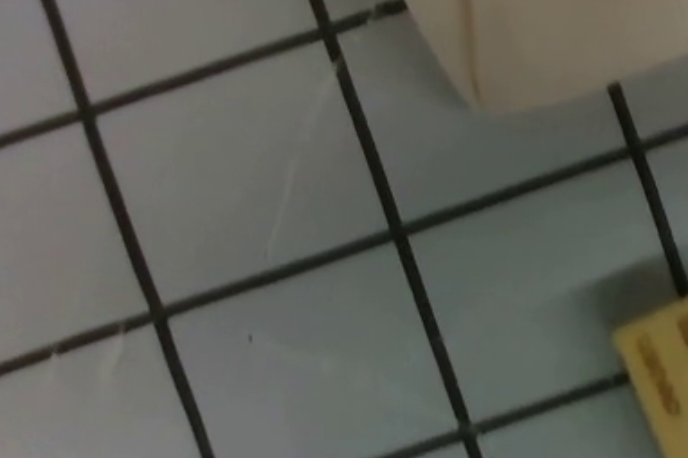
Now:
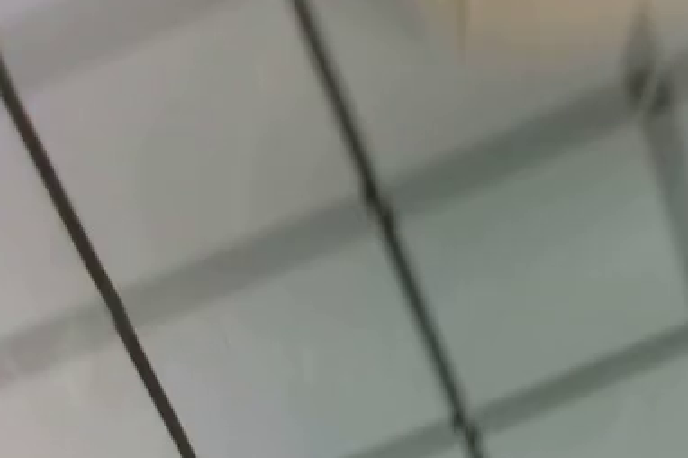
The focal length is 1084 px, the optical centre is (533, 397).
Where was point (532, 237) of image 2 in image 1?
[541, 245]
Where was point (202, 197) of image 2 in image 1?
[237, 194]
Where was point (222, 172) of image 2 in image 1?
[257, 171]
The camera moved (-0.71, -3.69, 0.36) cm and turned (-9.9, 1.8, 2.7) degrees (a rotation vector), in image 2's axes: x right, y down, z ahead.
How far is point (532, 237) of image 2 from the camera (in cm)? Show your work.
Same point in image 1: (541, 245)
Lens distortion: small
With the camera's turn undone = (541, 245) rotated by (9.9, -1.8, -2.7) degrees = (494, 48)
Parallax in y = 48 - 237 = -189 px
Pixels from centre = 48 - 397 = -349 px
Depth = (focal length * move down - pixels from centre * move ahead) / parallax = (1084 * (-3.69) - (-349) * 0.36) / (-189) = (-3999.96 - (-125.64)) / (-189) = -3874.32 / (-189) = 20.5 cm
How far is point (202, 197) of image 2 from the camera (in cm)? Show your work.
Same point in image 1: (237, 194)
Lens distortion: small
With the camera's turn undone = (237, 194) rotated by (9.9, -1.8, -2.7) degrees = (170, 5)
Parallax in y = 5 - 197 = -192 px
Pixels from centre = 5 - 397 = -392 px
Depth = (focal length * move down - pixels from centre * move ahead) / parallax = (1084 * (-3.69) - (-392) * 0.36) / (-192) = (-3999.96 - (-141.12)) / (-192) = -3858.84 / (-192) = 20.1 cm
